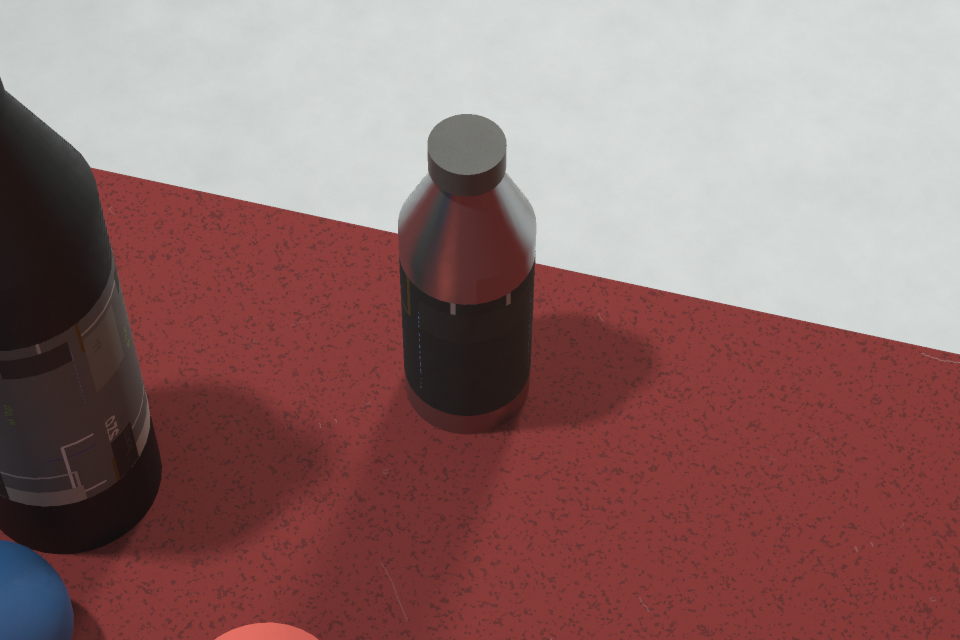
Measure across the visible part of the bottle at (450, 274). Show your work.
Real size ≈ 5.4 cm
Endpoints: (400, 274), (534, 274)
Size in pixels = 534 − 400 = 134 px
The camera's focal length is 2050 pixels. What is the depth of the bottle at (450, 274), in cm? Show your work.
Distance from the camera = focal length × real size ÷ size in pixels = 2050 × 5.4 ÷ 134 = 82.6 cm
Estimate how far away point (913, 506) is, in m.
0.870
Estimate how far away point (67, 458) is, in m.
0.797
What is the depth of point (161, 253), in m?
0.945
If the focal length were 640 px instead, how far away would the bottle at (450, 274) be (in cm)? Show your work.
Distance from the camera = focal length × real size ÷ size in pixels = 640 × 5.4 ÷ 134 = 25.8 cm
